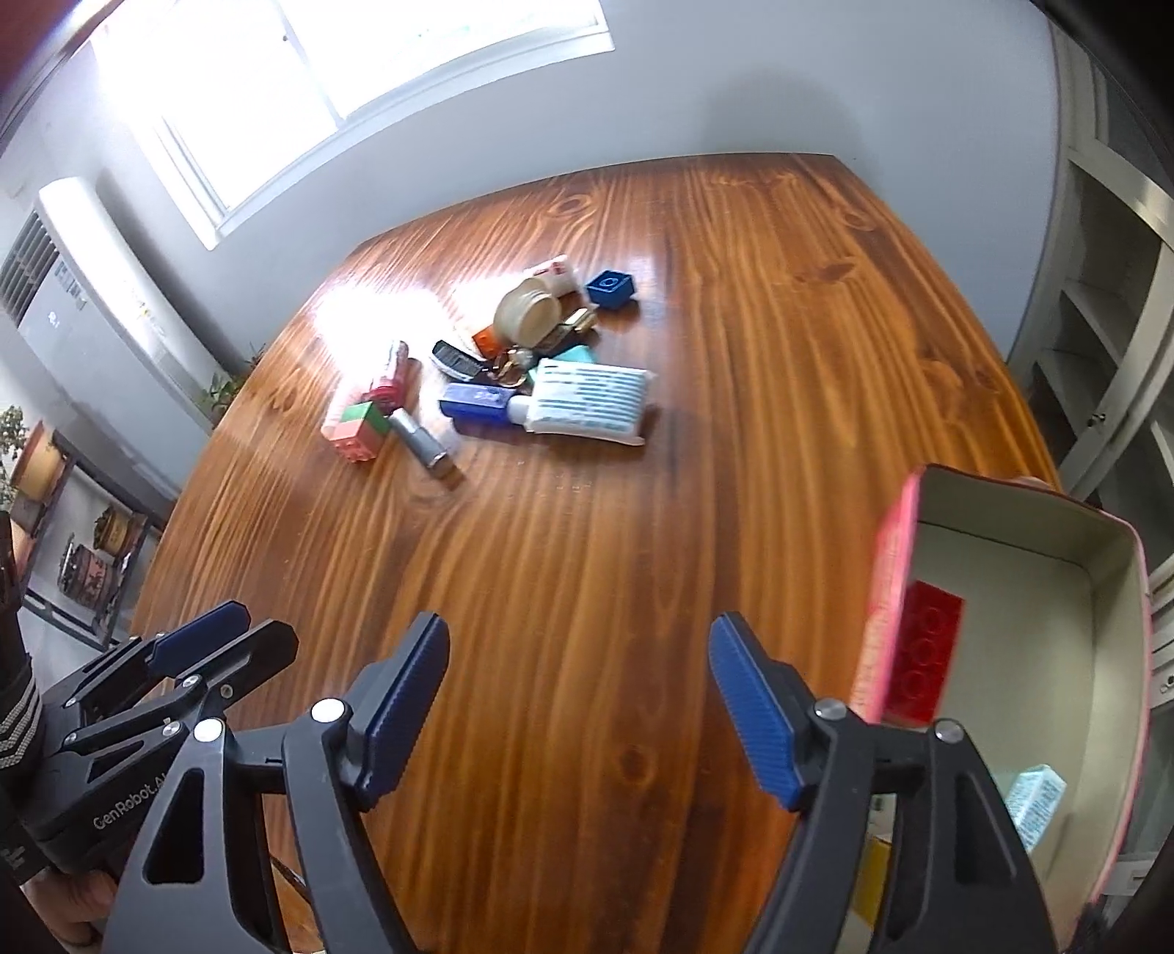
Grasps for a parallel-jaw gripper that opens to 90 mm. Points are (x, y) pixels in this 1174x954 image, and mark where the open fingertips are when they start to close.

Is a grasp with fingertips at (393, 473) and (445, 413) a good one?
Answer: No

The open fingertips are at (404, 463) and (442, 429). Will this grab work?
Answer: Yes

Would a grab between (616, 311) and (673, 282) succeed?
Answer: No

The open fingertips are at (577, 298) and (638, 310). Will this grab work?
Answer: Yes

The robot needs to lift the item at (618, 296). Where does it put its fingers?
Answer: [[586, 314], [643, 283]]

